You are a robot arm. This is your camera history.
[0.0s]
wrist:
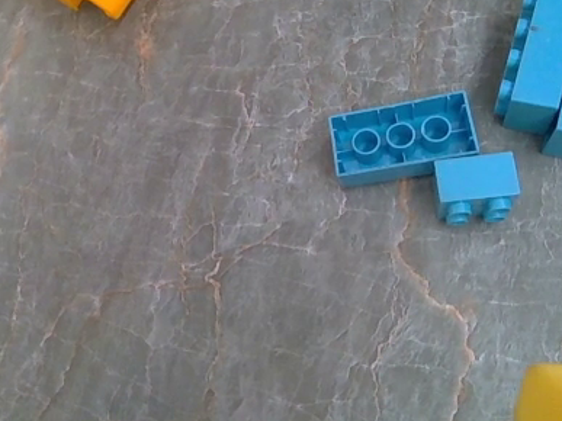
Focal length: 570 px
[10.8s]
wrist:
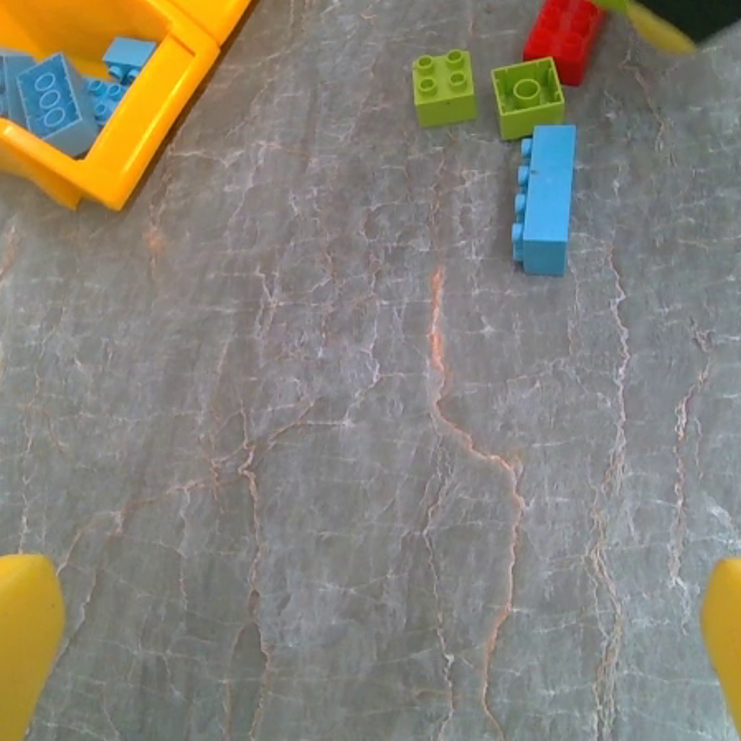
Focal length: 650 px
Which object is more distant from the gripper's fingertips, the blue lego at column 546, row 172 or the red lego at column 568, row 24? The red lego
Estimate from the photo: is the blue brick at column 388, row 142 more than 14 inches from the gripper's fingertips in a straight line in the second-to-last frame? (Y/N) N
